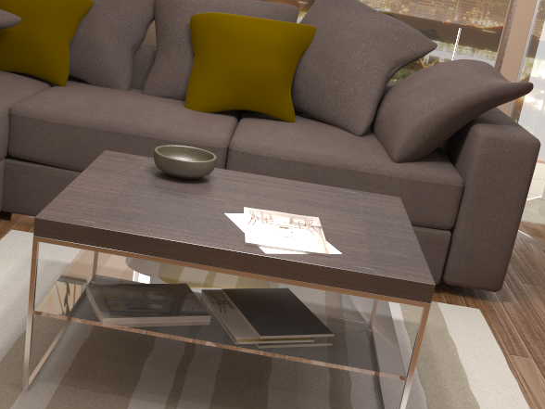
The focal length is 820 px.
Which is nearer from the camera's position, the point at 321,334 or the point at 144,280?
the point at 321,334

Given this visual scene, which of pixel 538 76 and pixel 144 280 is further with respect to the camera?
pixel 538 76

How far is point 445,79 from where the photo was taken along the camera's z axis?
3.74m

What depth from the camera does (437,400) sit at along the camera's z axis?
280 cm

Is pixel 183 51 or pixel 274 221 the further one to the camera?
pixel 183 51

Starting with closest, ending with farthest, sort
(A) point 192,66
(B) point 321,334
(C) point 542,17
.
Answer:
(B) point 321,334
(A) point 192,66
(C) point 542,17

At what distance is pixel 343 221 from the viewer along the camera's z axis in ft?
8.76

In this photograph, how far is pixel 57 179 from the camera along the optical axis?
12.0ft

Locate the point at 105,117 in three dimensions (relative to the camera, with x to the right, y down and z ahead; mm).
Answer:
(-744, -388, 3613)

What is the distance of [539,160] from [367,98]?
1323mm

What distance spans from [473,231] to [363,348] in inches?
53.6

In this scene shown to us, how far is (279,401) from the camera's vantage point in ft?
8.54

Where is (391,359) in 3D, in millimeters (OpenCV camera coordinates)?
(344, 451, 2431)

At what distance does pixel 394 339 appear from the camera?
2565 mm

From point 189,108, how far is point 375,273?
1994mm

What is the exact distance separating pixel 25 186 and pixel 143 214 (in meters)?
1.47

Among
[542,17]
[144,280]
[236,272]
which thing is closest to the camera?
[236,272]

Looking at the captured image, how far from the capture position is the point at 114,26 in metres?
4.36

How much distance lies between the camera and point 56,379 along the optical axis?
2.48 metres

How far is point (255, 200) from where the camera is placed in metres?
2.73

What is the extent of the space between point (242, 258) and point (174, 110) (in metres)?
1.78

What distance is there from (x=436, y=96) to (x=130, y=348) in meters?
1.76

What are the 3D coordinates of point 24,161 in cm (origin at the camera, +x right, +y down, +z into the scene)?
(-113, -20, 366)
